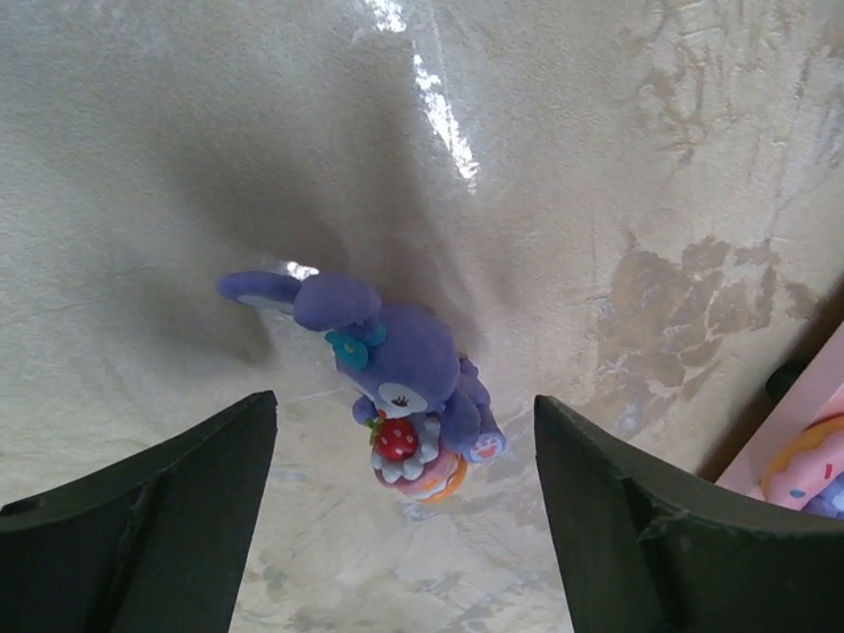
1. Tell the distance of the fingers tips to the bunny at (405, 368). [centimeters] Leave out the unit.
1.9
